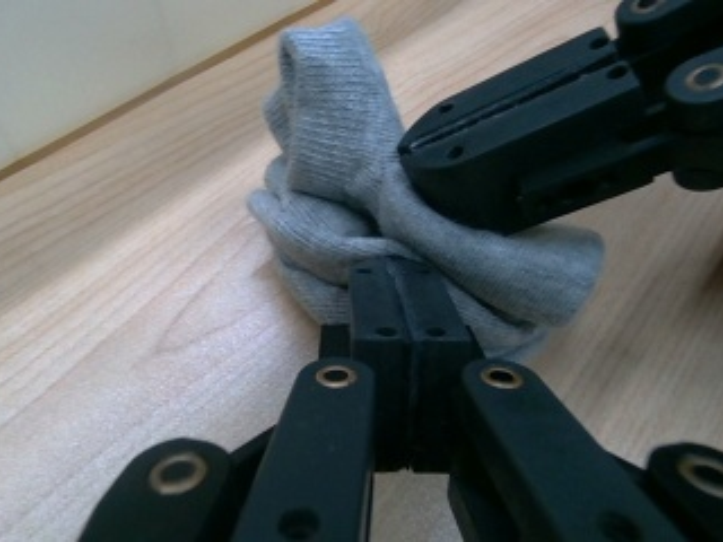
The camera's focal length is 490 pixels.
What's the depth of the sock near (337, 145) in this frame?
8.8 cm
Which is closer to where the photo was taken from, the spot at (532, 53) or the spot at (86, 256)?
the spot at (86, 256)
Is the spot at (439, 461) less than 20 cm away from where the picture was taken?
yes
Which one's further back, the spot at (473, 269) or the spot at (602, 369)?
the spot at (602, 369)
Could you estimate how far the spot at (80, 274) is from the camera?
12.6 cm
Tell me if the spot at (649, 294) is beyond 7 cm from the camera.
yes
